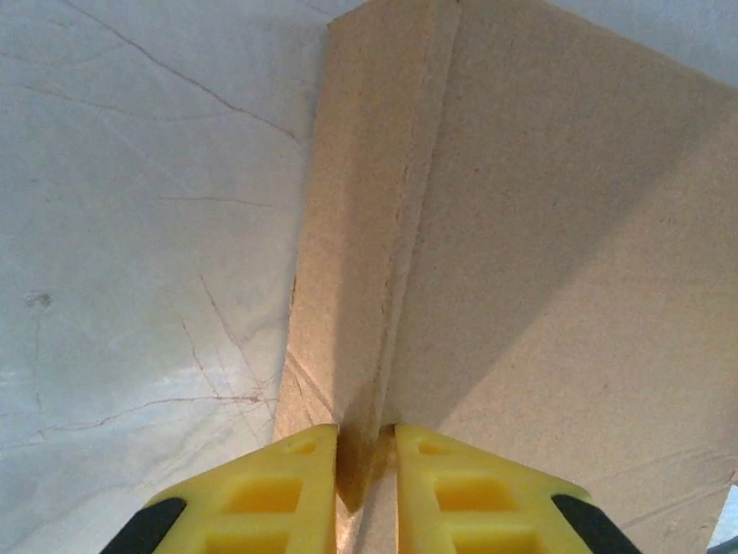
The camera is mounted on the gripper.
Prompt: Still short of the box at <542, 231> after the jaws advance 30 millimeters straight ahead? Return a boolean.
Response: False

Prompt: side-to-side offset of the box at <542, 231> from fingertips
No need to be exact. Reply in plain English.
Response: Something like 34 millimeters right.

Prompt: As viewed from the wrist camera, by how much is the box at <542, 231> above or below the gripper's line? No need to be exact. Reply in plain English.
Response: 42 millimeters up in the tool frame.

